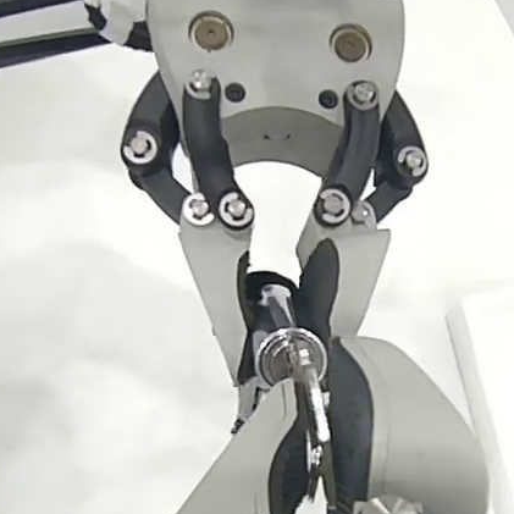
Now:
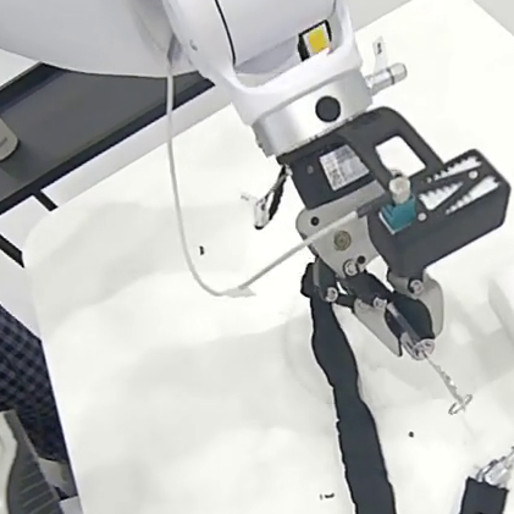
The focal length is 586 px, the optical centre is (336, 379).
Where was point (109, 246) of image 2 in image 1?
[53, 133]
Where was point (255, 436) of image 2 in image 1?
[185, 389]
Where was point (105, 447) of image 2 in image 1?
[13, 361]
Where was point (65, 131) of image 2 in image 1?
out of view
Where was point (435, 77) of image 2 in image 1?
[442, 71]
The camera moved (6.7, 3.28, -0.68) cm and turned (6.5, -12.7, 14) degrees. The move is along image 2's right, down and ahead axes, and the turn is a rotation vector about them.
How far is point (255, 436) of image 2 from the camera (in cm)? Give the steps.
In image 1: (185, 389)
Lens distortion: small
With the camera's turn undone = (185, 389) rotated by (-6.5, 12.7, -14) degrees = (331, 474)
Parallax in x = 331 - 255 = 76 px
Pixels from centre = 331 - 336 = -5 px
Depth = (focal length * move right - pixels from centre * move ahead) / parallax = (586 * 6.7 - (-5) * (-0.68)) / 76 = (3926.2 - 3.4) / 76 = 3922.8 / 76 = 51.6 cm
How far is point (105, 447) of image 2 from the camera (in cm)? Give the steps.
In image 1: (13, 361)
Lens distortion: small
With the camera's turn undone = (13, 361) rotated by (-6.5, 12.7, -14) degrees = (175, 483)
Parallax in x = 175 - 105 = 70 px
Pixels from centre = 175 - 336 = -161 px
Depth = (focal length * move right - pixels from centre * move ahead) / parallax = (586 * 6.7 - (-161) * (-0.68)) / 70 = (3926.2 - 109.48) / 70 = 3816.72 / 70 = 54.5 cm
